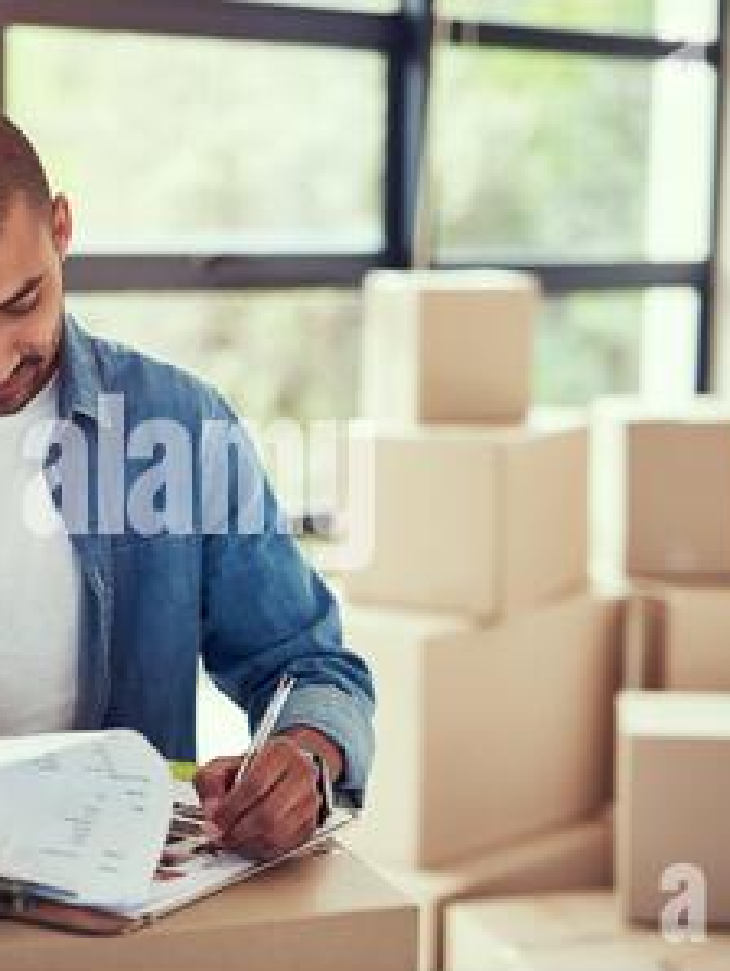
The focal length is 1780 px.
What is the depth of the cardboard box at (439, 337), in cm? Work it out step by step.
Endpoints: (361, 347), (535, 347)
Physical span ≈ 27.4 cm
Span in the image = 535 − 361 = 174 px
Distance from the camera = focal length × physical span ÷ span in the image = 1780 × 27.4 ÷ 174 = 280.3 cm
